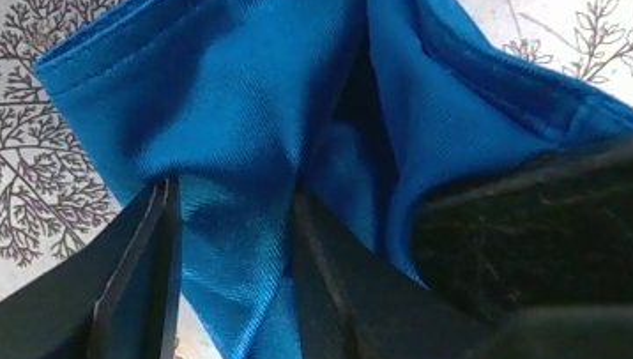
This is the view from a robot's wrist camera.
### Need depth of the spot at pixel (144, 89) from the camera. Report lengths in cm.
13.9cm

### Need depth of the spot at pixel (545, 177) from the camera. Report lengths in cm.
8.9cm

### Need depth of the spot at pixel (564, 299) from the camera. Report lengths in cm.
9.4cm

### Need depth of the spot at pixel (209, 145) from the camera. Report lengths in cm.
13.9cm

